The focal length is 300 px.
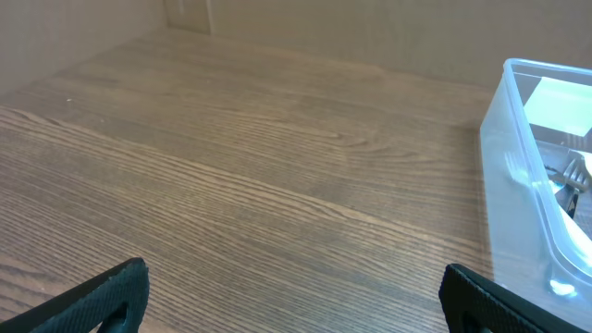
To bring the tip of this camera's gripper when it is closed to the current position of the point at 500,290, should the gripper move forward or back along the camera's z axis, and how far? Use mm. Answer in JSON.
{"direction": "back", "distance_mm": 22}

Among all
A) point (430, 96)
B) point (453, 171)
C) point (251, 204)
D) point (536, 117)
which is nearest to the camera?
point (251, 204)

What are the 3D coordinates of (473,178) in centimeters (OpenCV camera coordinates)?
(20.7, 1.2, 35.2)

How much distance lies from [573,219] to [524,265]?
0.154 m

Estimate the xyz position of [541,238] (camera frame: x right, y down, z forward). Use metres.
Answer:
(0.159, 0.046, 0.193)

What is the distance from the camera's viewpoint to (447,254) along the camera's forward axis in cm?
27.2

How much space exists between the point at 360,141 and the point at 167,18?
55.6 cm

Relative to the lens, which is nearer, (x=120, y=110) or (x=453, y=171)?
(x=453, y=171)

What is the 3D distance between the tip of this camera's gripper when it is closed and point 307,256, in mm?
173

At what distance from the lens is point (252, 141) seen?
0.380 meters

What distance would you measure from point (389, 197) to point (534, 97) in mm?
246

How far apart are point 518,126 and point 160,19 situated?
0.702m

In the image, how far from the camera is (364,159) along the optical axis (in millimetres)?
366

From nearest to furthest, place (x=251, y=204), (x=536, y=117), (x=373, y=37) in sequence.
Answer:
(x=251, y=204) → (x=536, y=117) → (x=373, y=37)

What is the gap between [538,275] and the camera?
0.197m

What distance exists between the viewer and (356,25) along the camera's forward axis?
21.41 inches

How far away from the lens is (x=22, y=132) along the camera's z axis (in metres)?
0.369

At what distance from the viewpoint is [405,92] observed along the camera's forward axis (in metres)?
0.505

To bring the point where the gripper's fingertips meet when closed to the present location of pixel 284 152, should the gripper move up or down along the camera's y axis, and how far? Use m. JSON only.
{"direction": "up", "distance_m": 0.053}

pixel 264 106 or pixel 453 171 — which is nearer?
pixel 453 171

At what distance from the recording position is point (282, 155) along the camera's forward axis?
36.2 centimetres

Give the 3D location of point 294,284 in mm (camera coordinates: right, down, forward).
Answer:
(-2, 95, 243)

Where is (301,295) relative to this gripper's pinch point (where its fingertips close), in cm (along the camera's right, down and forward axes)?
(0.4, 6.7, 14.1)

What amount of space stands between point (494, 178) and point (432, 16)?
12.58 inches

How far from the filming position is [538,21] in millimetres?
453

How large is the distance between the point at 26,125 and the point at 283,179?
34.2cm

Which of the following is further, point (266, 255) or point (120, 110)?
point (120, 110)
